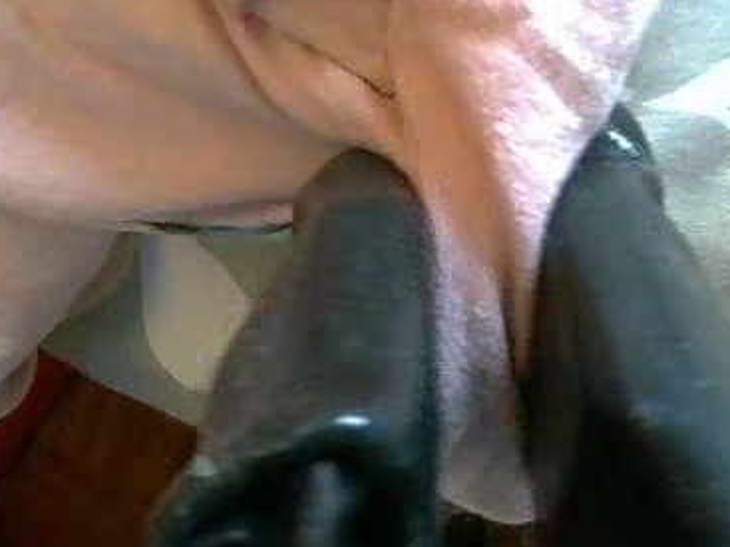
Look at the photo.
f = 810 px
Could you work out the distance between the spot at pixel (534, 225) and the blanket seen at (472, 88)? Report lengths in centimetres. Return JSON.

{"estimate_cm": 1.2}

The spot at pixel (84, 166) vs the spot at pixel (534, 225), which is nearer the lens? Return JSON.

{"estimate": "spot at pixel (534, 225)"}

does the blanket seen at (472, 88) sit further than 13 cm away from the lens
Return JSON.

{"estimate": false}

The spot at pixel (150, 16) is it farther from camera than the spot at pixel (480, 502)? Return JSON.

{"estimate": true}

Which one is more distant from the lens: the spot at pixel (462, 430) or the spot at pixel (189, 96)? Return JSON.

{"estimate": "spot at pixel (189, 96)"}

